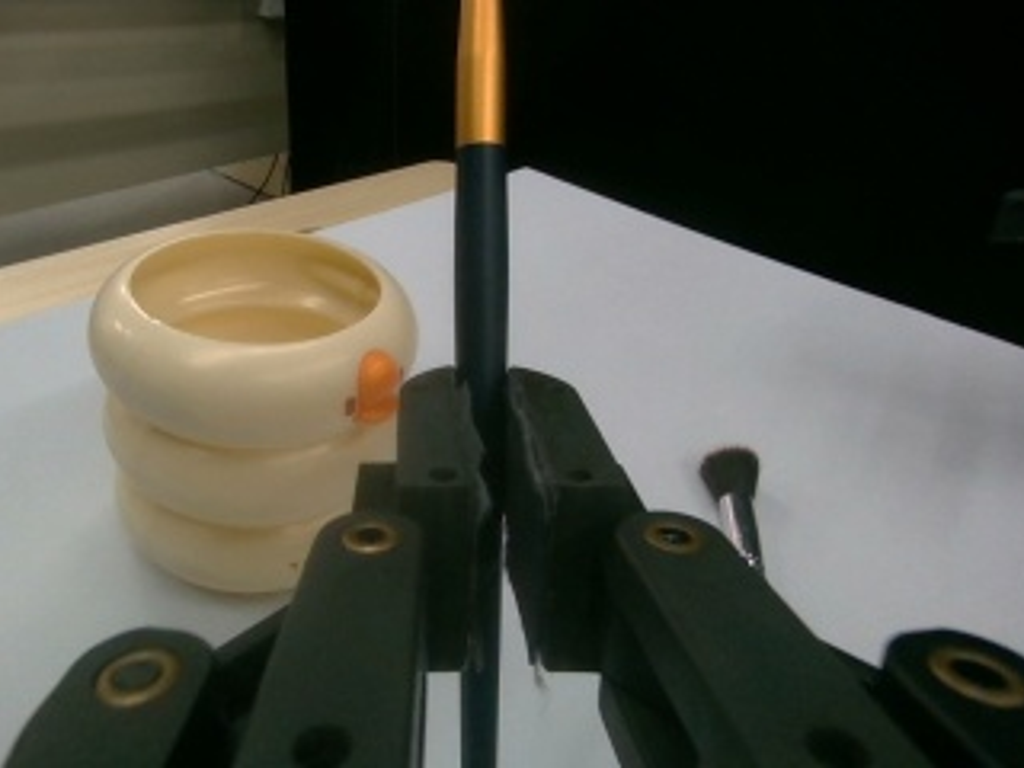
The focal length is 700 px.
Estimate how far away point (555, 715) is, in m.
0.218
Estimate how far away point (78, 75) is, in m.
1.380
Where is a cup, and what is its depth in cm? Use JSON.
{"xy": [251, 408], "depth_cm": 19.0}
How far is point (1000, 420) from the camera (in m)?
0.390
